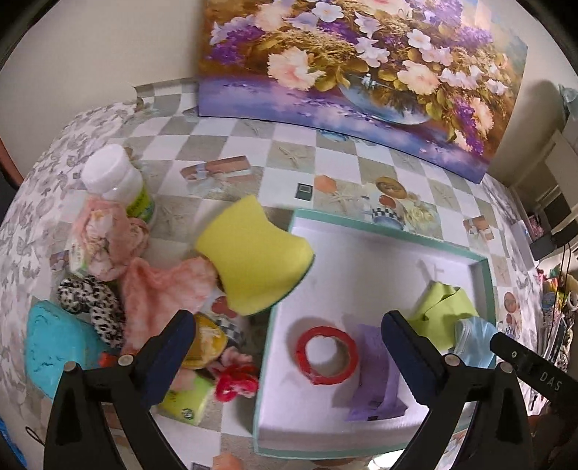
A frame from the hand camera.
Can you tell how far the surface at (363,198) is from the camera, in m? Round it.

Roughly 0.28 metres.

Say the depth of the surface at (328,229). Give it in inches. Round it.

That's 10 inches.

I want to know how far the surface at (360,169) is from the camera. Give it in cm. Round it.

About 31 centimetres.

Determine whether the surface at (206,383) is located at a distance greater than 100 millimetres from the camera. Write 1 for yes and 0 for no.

1

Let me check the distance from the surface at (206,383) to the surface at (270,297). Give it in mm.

They're about 91 millimetres apart.

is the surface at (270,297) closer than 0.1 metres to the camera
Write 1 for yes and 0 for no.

0

